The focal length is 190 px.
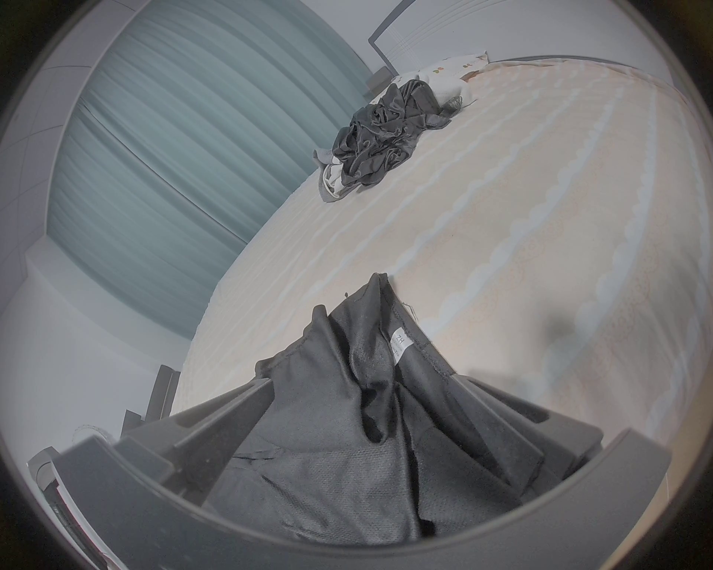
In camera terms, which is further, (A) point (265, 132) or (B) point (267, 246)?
(A) point (265, 132)

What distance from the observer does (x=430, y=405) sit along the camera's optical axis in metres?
0.101

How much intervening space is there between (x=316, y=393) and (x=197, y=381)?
61.9 cm

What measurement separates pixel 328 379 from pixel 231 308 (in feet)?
1.863

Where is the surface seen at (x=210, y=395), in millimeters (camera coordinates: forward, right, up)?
(343, -341, -256)

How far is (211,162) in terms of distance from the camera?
3.535 ft

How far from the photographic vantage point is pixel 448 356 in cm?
11.6

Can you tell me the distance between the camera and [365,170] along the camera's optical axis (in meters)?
0.328

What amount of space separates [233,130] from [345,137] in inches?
53.90

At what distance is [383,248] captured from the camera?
221 millimetres

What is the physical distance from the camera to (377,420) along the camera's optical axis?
0.105m

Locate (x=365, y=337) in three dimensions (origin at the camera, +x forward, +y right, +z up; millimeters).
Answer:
(148, 7, -41)

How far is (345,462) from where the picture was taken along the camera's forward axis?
0.100 meters

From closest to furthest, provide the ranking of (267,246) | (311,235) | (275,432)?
(275,432) < (311,235) < (267,246)

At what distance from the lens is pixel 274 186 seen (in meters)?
1.348

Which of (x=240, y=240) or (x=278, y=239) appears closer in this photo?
(x=278, y=239)

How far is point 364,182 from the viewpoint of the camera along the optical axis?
0.342m

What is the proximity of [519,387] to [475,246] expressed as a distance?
11.0cm

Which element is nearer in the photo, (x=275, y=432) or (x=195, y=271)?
(x=275, y=432)

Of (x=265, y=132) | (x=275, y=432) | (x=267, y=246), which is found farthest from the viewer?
(x=265, y=132)

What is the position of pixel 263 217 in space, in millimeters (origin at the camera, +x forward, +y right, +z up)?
(1465, -776, 572)

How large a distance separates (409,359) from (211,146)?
1772mm

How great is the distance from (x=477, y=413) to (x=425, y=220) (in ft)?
0.612
